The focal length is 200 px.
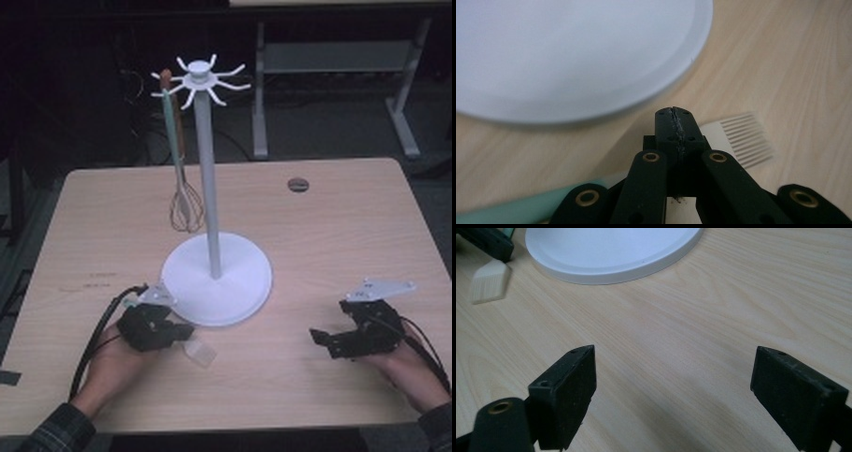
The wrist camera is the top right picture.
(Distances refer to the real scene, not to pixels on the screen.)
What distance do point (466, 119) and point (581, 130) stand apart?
2.26 inches

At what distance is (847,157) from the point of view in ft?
0.418

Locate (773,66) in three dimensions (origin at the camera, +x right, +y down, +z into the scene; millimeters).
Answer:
(89, -33, 148)

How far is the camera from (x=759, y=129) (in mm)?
126

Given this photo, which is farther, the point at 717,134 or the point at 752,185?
the point at 717,134

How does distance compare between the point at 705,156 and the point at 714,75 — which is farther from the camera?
the point at 714,75

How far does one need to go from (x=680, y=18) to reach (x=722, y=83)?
0.175 ft

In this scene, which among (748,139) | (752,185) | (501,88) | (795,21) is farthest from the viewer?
(795,21)

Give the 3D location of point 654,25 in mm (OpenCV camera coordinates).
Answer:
(1, -56, 132)

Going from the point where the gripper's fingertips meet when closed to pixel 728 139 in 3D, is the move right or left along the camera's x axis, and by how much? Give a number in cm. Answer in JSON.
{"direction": "right", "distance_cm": 3.4}

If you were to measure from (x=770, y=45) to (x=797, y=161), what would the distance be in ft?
0.292

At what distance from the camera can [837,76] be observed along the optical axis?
0.500ft

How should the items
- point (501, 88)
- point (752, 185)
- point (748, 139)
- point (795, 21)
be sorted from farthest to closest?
1. point (795, 21)
2. point (748, 139)
3. point (501, 88)
4. point (752, 185)

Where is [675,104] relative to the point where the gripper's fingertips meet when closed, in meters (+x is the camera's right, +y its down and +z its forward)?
(0.003, -0.011, 0.011)

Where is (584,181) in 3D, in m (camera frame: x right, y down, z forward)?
(-0.034, 0.035, 0.100)

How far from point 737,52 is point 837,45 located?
3.66 inches

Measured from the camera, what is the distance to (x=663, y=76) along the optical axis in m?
0.118

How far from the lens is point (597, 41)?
0.397 ft

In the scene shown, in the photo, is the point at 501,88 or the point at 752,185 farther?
the point at 501,88

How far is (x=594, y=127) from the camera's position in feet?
0.362

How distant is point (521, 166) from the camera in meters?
0.098

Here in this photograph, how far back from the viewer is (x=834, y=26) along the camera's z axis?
17.5cm

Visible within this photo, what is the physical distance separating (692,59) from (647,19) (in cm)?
4.0

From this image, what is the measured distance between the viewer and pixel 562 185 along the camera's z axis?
0.098m

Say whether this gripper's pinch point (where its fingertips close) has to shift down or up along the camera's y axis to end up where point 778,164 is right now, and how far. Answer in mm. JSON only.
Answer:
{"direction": "down", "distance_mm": 25}

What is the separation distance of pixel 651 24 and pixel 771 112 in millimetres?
97

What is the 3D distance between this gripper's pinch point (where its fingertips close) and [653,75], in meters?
0.030
